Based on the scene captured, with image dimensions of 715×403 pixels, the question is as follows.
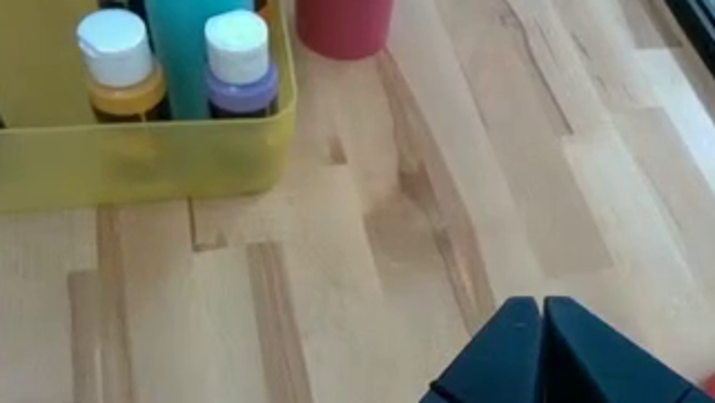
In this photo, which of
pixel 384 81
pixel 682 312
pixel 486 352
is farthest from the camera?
pixel 384 81

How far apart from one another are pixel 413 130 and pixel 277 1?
0.105 m

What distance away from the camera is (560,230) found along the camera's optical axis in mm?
402

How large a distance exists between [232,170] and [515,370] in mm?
314

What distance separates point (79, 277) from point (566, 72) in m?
0.316

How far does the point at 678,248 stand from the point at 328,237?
7.88 inches

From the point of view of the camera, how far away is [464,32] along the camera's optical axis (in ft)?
1.618

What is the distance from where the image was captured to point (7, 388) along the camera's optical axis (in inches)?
13.42

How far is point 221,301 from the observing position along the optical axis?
369 mm

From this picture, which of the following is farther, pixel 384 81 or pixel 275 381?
pixel 384 81

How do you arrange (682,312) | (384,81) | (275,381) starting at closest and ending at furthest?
(275,381)
(682,312)
(384,81)

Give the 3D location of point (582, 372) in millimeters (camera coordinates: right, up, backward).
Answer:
(25, -19, -79)

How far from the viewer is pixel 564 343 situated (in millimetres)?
86

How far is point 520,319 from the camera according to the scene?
94 millimetres

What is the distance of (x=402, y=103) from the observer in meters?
0.451

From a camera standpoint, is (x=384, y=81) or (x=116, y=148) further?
(x=384, y=81)

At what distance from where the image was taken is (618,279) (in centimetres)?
38.5

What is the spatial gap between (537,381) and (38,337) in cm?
32.4

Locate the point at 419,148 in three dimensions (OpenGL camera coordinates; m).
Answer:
(0.038, 0.032, -0.431)

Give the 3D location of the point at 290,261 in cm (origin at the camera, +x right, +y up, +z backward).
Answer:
(-3.2, -3.1, -38.3)

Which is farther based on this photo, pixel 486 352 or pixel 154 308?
pixel 154 308

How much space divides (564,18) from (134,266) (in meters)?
0.331

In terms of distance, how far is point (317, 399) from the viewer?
0.342 m
